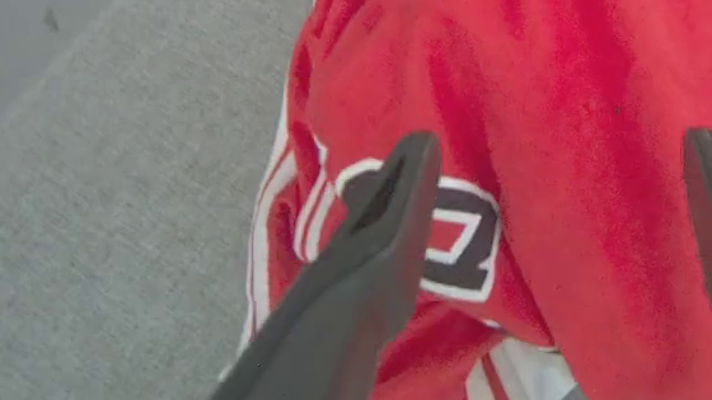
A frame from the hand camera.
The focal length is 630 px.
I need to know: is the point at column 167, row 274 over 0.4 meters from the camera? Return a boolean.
False
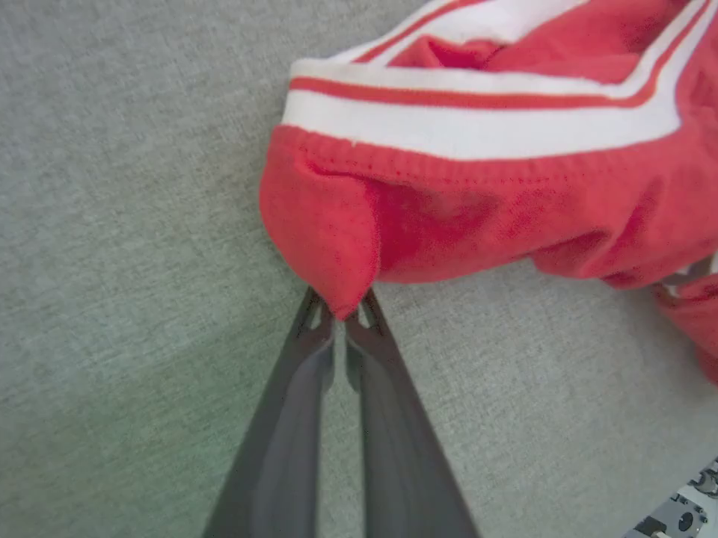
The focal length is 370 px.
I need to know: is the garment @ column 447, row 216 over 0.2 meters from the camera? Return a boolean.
False
